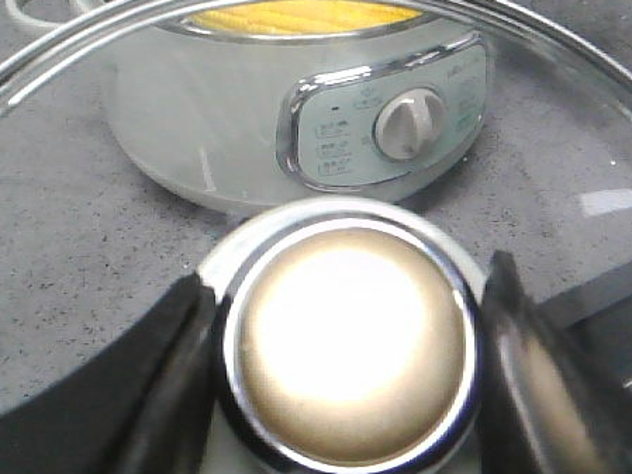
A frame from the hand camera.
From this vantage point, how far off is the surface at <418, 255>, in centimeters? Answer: Roughly 11.5 centimeters.
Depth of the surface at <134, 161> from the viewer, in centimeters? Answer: About 39.9 centimeters from the camera.
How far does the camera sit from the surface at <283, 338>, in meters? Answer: Estimated at 0.111 meters.
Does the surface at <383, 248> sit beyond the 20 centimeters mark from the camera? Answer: no
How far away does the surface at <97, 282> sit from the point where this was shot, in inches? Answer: The surface at <97, 282> sits about 15.2 inches away.
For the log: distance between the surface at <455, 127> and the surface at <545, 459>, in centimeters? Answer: I'd say 28.7 centimeters.
